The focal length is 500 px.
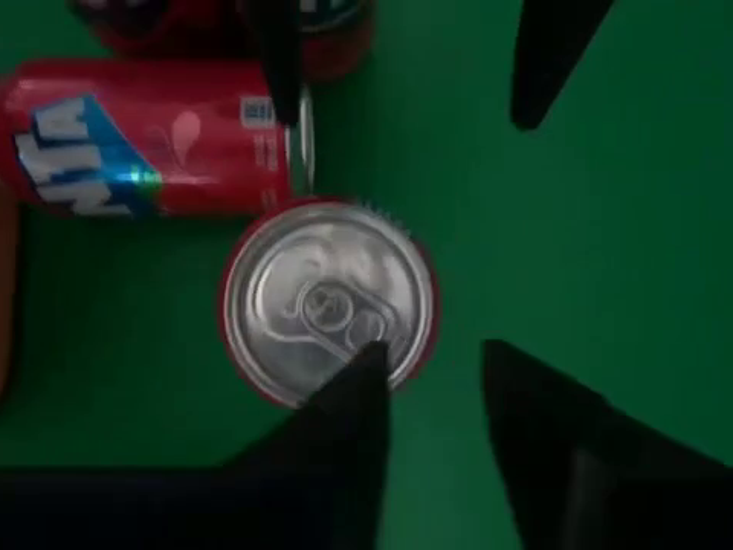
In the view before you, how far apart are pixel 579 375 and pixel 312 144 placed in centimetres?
17.7

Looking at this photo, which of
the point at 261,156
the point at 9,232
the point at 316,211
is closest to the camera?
the point at 316,211

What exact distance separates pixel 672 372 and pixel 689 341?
0.019m

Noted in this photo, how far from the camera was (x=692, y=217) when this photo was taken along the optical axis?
0.258 m

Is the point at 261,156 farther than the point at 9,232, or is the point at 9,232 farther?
the point at 9,232

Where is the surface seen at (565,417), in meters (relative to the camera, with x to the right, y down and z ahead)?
(0.028, 0.020, 0.068)

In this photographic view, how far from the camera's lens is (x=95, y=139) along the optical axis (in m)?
0.188

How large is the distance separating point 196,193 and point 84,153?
41 millimetres

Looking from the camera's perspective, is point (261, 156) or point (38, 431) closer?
point (261, 156)

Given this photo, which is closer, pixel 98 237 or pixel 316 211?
pixel 316 211

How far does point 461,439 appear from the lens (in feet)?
0.816

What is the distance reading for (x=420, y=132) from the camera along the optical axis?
254 mm

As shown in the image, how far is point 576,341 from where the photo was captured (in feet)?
0.830

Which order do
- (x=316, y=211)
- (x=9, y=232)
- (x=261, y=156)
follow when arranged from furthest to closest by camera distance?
1. (x=9, y=232)
2. (x=261, y=156)
3. (x=316, y=211)

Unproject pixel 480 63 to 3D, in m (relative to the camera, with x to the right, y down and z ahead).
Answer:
(0.060, -0.110, 0.256)

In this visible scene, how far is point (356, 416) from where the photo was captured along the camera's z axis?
0.071 m

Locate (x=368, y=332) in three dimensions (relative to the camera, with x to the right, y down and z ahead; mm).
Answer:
(1, 15, 129)

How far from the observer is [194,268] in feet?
0.806

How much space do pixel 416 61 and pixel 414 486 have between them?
0.217m

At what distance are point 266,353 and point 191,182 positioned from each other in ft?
0.328

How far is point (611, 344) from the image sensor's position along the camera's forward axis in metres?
0.254

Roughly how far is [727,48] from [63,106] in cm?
32.6

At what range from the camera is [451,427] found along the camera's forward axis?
249 millimetres
